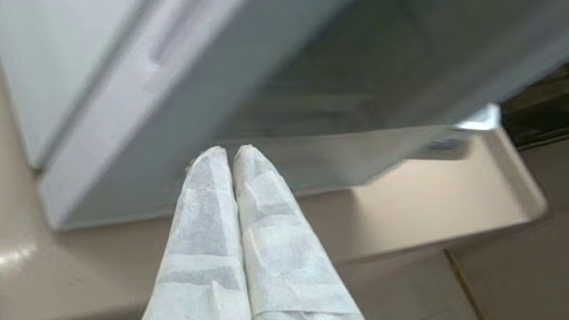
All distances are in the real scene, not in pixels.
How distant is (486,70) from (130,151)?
31.1cm

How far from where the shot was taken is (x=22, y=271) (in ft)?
1.193

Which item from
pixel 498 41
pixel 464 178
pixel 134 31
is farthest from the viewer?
pixel 464 178

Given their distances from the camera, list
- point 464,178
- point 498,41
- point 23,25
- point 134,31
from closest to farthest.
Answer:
point 134,31 < point 23,25 < point 498,41 < point 464,178

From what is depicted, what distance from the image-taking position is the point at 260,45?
264mm

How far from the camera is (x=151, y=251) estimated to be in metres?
0.443

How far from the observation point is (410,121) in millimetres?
525

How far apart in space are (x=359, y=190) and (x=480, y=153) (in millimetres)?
326

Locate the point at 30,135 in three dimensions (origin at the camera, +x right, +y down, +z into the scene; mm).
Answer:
(-180, -19, 372)

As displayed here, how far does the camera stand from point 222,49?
9.91 inches

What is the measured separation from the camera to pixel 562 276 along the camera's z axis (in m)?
2.141

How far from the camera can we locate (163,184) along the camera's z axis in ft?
1.221

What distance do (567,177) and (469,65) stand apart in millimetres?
1815

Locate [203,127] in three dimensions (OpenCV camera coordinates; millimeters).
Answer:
(-47, -19, 318)

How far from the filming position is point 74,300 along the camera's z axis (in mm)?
379

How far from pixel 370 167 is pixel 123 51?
0.353m

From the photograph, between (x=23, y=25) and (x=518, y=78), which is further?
(x=518, y=78)

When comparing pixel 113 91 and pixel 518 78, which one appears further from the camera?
pixel 518 78

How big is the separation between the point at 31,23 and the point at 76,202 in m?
0.124

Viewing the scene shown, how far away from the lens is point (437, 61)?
508 millimetres

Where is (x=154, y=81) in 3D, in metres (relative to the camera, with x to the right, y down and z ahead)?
(-0.063, -0.038, 0.267)

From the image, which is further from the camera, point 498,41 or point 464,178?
point 464,178

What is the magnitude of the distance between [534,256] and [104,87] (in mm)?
2181
